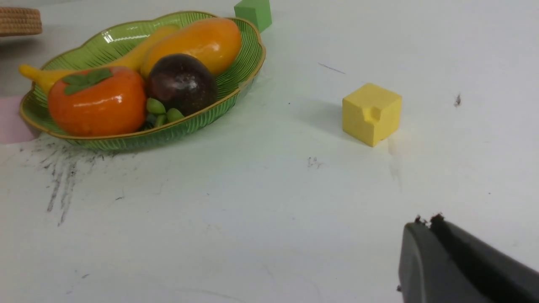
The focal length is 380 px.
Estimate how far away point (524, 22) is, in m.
0.438
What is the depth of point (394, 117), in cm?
31.8
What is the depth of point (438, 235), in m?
0.091
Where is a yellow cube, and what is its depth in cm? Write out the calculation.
Position in the image: (372, 113)
Endpoints: (342, 103), (398, 126)
Apparent span = √((398 − 342)² + (126 − 103)²) = 61 px
Real span ≈ 5.2 cm
Depth = focal length × real span / apparent span = 380 × 5.2 / 61 = 32.4 cm
